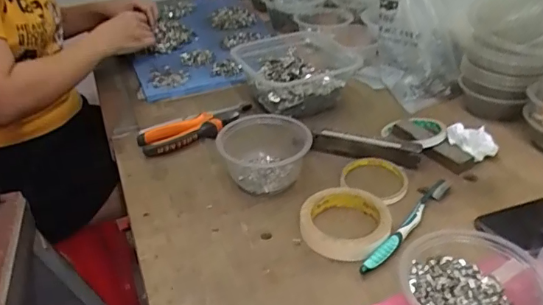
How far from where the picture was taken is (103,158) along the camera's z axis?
1.037 metres

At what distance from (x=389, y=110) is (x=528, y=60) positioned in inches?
7.82

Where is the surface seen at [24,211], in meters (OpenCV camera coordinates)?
(-0.344, 0.083, 0.669)

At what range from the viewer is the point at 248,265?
1.659ft

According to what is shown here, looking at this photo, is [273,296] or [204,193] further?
[204,193]

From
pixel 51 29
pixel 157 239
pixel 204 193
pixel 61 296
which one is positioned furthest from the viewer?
pixel 51 29

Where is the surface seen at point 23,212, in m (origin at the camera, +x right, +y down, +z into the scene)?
(-0.344, 0.083, 0.665)

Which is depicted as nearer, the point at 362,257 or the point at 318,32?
the point at 362,257

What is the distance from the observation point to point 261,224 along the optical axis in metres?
0.554

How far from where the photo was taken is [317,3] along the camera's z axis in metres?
1.060

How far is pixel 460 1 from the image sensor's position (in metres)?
0.787

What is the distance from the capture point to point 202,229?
551mm

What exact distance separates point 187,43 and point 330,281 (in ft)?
2.249

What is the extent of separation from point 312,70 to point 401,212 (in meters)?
0.308

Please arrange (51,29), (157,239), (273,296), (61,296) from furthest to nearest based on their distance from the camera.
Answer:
(51,29), (61,296), (157,239), (273,296)

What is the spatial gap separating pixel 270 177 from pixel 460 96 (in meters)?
0.373

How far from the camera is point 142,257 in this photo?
51.3cm

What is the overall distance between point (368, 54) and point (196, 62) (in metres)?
0.320

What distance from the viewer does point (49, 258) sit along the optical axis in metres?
0.719

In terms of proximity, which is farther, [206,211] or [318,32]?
[318,32]

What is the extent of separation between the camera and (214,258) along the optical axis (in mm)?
511

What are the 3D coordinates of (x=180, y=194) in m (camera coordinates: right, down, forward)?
(-0.116, 0.053, 0.611)

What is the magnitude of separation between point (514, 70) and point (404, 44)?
177 mm
